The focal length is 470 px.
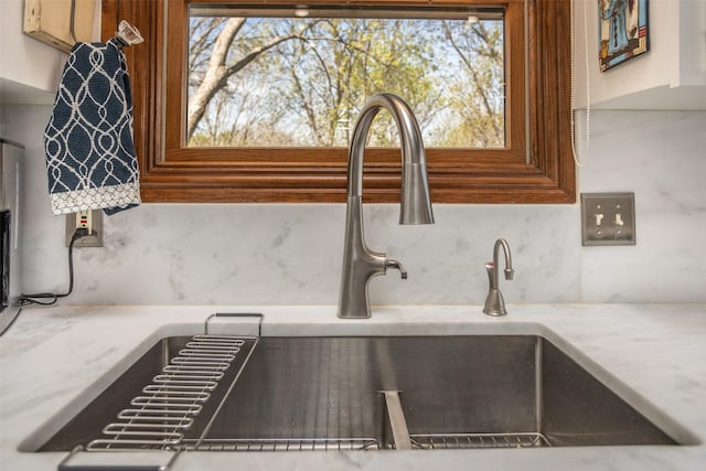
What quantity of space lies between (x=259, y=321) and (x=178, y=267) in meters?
0.26

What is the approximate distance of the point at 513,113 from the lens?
43.6 inches

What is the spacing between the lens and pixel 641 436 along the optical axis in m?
0.55

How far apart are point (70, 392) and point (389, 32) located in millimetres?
990

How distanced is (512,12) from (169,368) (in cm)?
105

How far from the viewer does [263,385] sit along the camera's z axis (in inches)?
34.7

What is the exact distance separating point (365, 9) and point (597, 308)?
34.2 inches

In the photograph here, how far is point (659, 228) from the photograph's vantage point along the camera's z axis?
1.07 meters

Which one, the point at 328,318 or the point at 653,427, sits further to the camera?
the point at 328,318

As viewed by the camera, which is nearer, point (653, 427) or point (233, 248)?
point (653, 427)

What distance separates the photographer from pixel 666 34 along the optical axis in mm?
767

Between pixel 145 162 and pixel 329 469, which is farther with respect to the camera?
pixel 145 162

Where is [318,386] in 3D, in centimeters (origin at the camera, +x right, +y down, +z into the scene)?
(-7, 29, 89)

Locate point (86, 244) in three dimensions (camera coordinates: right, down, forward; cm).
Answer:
(-58, 2, 103)

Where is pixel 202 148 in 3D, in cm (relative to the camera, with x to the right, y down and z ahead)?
(-35, -20, 109)

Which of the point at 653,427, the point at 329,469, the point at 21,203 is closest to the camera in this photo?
the point at 329,469

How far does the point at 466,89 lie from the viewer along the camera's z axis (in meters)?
1.15

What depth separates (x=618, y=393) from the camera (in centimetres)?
61

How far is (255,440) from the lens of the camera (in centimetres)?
84

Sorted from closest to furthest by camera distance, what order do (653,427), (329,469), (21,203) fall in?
1. (329,469)
2. (653,427)
3. (21,203)

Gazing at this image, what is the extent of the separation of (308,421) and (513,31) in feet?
3.20

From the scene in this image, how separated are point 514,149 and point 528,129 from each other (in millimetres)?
55

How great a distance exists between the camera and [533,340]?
0.90 metres
